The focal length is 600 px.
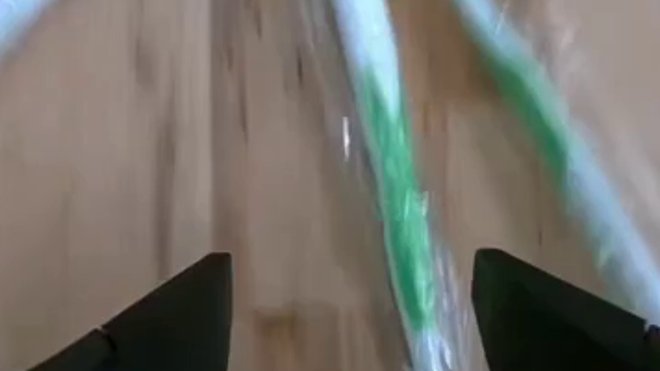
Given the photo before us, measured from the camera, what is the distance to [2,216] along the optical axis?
5.11 inches

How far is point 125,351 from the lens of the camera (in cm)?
6.7

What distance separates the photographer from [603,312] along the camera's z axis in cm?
8.0

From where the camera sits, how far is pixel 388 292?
0.141 m

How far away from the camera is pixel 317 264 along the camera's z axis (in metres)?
0.139

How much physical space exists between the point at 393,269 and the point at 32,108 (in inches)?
3.59

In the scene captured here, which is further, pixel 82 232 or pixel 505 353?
pixel 82 232

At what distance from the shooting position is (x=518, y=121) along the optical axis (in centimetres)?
15.0

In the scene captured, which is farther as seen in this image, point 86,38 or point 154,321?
point 86,38

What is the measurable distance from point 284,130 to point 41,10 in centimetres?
6.4

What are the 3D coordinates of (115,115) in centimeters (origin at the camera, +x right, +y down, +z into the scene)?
(-5.0, -1.6, 13.6)

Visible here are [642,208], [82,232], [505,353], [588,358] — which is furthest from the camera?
[642,208]

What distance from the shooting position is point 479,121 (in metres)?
0.149

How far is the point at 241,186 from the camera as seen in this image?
5.45 inches

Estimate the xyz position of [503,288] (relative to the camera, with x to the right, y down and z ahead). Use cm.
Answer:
(2.6, 1.6, 9.3)

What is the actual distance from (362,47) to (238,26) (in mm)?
30

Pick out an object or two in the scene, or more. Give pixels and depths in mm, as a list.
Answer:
- green-handled toothbrush [373,134]: 143 mm
